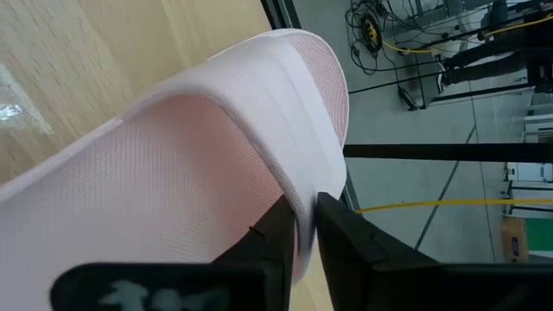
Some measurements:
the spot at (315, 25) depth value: 5.4 feet
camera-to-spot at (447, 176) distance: 10.3 feet
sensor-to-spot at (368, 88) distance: 6.7 feet
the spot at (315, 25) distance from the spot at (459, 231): 10.5 feet
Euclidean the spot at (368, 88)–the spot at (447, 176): 6.0 feet
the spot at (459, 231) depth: 11.3 feet
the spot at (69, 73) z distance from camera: 0.4 feet
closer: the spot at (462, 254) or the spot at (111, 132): the spot at (111, 132)
